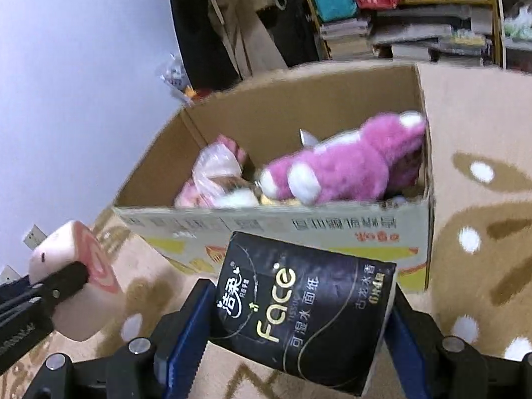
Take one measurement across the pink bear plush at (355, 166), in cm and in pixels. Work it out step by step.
Physical size ~ 9.1 cm
Edge pixels: (282, 199), (424, 137)
Size in pixels = sqrt((424 - 282)**2 + (199 - 137)**2) = 155 px
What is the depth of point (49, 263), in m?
0.158
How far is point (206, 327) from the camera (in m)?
0.095
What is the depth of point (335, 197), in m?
0.149
